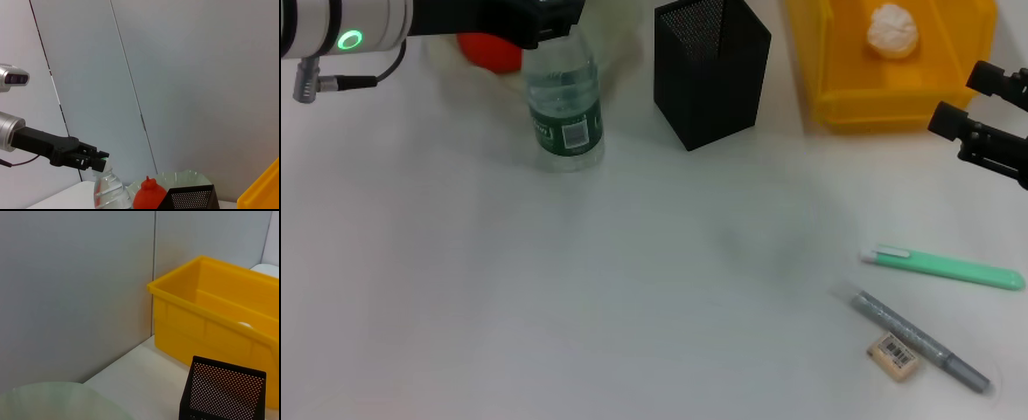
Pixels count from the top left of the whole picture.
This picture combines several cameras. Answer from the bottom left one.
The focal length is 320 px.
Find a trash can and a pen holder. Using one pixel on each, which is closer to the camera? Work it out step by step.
Trash can: at (213, 323), depth: about 40.4 cm
Pen holder: at (223, 392), depth: about 35.4 cm
Depths: 35.4 < 40.4
Answer: pen holder
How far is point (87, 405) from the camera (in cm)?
37.8
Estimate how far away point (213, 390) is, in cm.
35.7
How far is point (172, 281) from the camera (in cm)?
48.8
